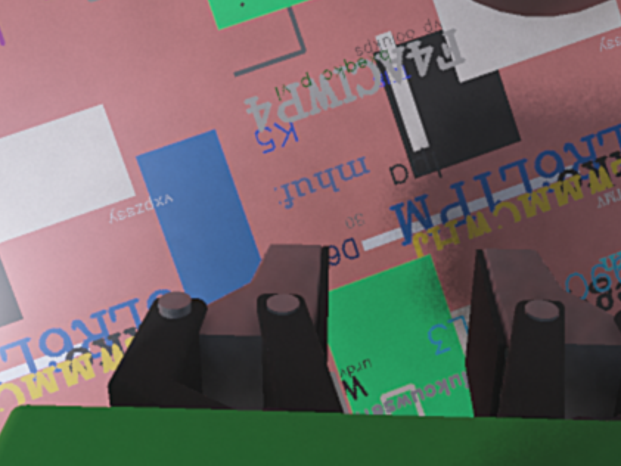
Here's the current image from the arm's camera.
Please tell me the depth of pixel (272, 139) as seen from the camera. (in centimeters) 26.5 centimeters.
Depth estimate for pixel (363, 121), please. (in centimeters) 26.8 centimeters.
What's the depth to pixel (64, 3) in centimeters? 25.6 centimeters.
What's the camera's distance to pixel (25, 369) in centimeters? 26.1 centimeters.
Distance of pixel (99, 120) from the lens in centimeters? 25.9 centimeters.
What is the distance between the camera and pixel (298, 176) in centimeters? 26.7 centimeters.
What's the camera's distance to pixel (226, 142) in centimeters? 26.4 centimeters.
